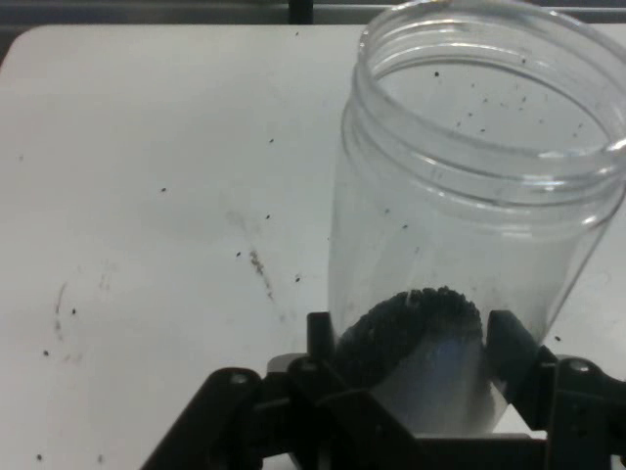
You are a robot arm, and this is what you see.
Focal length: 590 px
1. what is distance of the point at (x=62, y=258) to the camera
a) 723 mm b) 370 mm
b) 370 mm
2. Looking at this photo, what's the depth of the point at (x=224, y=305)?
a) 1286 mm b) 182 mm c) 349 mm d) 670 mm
c) 349 mm
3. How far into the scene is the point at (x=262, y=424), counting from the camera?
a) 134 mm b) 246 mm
a) 134 mm
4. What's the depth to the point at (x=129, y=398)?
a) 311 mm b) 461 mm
a) 311 mm
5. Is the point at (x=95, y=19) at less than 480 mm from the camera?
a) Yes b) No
b) No
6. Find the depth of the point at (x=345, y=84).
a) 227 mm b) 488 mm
b) 488 mm
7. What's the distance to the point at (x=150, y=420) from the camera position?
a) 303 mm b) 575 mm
a) 303 mm
